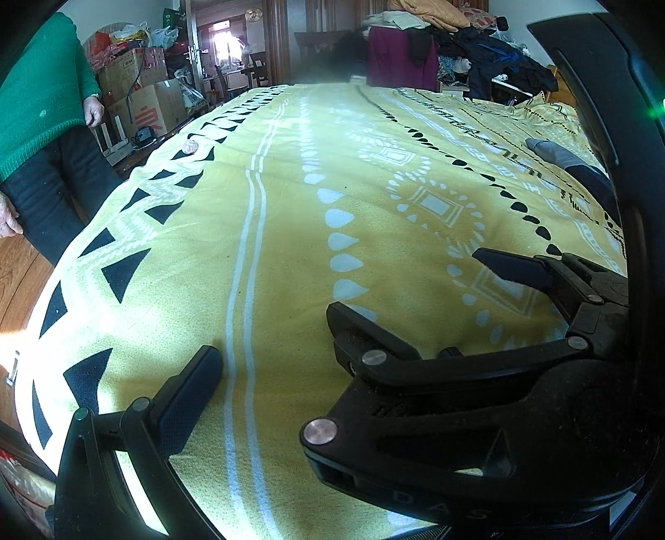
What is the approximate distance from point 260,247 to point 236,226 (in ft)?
0.272

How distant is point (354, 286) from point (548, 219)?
0.544 m

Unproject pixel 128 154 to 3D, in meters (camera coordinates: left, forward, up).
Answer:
(2.064, 1.756, 1.319)

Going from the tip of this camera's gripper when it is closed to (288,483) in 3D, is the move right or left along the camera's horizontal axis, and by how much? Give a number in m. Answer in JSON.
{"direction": "left", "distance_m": 0.041}

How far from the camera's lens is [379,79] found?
228.7cm

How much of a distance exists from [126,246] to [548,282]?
73.3 cm

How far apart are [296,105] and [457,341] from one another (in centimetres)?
153.7

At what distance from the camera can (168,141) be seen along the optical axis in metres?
0.935

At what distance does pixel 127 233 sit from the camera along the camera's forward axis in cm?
41.5

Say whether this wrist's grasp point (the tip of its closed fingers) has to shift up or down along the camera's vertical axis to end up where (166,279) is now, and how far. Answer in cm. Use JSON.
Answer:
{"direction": "up", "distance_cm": 4.2}

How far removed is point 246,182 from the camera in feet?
1.801

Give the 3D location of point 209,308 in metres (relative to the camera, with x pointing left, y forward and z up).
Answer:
(0.168, 0.326, -0.034)

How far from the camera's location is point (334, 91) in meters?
1.701

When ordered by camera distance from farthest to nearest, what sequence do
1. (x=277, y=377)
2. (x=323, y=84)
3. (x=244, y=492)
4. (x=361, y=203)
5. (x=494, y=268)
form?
1. (x=323, y=84)
2. (x=361, y=203)
3. (x=494, y=268)
4. (x=277, y=377)
5. (x=244, y=492)

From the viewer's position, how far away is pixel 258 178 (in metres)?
0.554

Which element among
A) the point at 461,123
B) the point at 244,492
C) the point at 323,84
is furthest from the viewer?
the point at 323,84

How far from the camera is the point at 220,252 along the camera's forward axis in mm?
390

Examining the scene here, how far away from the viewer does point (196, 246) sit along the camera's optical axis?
0.393 m

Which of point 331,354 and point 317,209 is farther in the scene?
point 317,209

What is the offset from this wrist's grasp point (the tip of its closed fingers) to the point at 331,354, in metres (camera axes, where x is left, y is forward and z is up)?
(0.000, 0.164, -0.049)

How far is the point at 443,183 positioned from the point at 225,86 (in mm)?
6179

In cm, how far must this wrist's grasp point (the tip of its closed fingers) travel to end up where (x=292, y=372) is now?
17.2

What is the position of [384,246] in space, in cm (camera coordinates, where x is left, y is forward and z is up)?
(-8.7, 40.7, 6.1)

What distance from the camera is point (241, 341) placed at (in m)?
0.307

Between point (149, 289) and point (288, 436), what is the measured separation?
28.6cm

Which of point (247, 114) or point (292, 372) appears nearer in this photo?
point (292, 372)

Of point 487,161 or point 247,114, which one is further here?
point 247,114
